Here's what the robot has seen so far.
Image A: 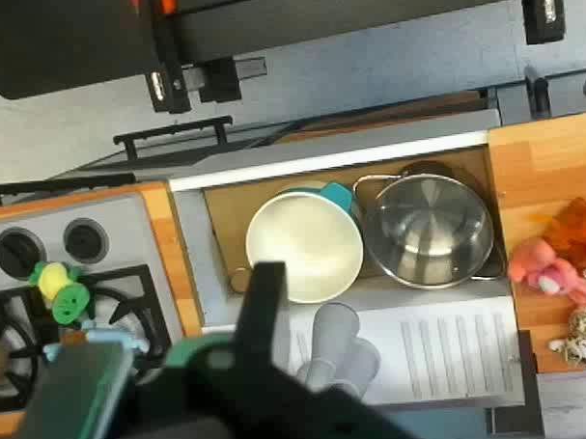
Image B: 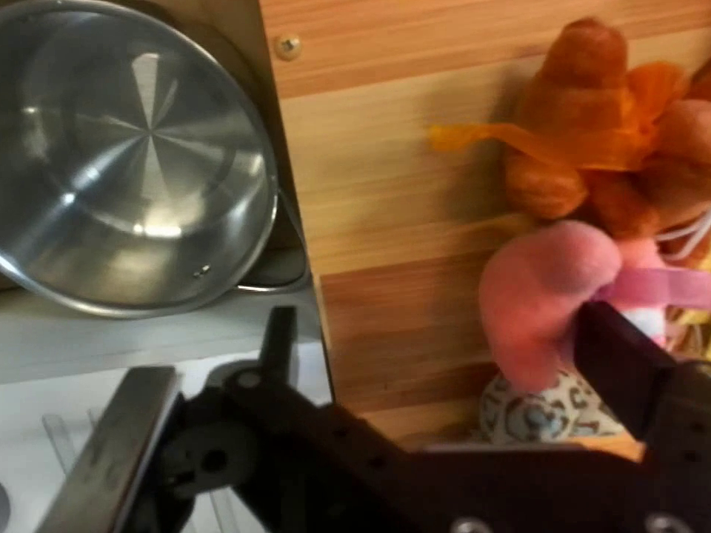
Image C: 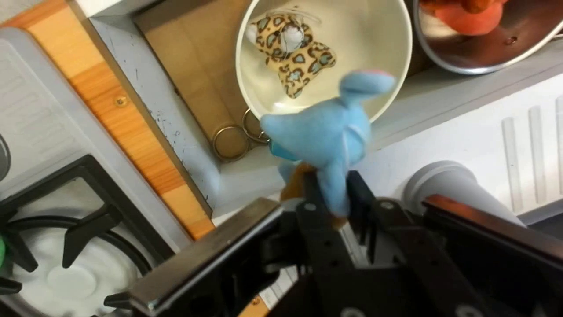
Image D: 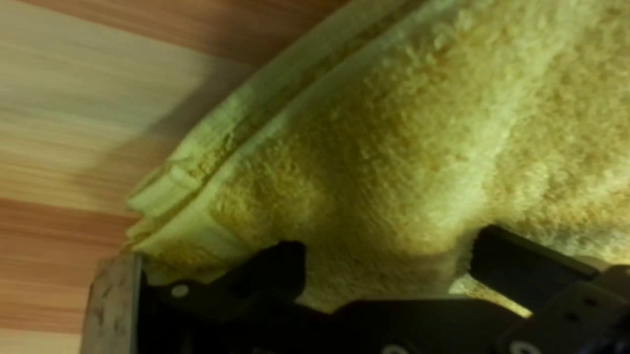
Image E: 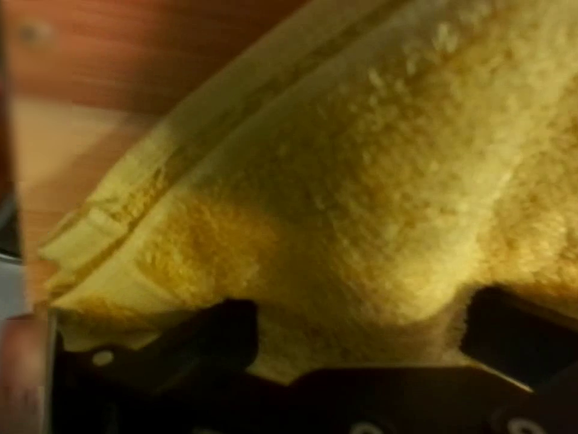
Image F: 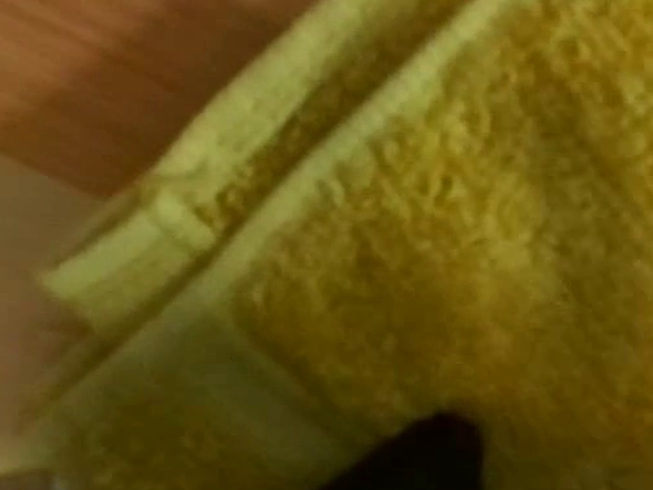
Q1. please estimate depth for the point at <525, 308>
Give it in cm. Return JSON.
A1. {"value_cm": 13.2}

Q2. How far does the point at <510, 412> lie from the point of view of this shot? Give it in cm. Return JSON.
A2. {"value_cm": 13.7}

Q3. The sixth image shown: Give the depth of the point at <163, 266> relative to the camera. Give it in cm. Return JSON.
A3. {"value_cm": 13.2}

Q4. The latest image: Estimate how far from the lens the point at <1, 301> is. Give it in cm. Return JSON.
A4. {"value_cm": 13.7}

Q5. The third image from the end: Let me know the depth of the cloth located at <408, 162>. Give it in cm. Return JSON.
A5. {"value_cm": 10.9}

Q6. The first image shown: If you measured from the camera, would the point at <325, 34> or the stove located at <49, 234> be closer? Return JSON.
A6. {"value": "point at <325, 34>"}

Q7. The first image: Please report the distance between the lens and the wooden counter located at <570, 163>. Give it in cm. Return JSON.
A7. {"value_cm": 61.8}

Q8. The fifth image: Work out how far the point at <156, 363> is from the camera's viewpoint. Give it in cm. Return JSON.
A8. {"value_cm": 9.5}

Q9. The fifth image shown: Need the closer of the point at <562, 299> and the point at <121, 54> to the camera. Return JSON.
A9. {"value": "point at <121, 54>"}

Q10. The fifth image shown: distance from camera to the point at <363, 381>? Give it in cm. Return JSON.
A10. {"value_cm": 8.9}

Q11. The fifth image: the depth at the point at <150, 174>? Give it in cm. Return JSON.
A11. {"value_cm": 10.4}

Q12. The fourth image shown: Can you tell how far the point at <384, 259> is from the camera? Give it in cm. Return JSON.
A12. {"value_cm": 12.8}

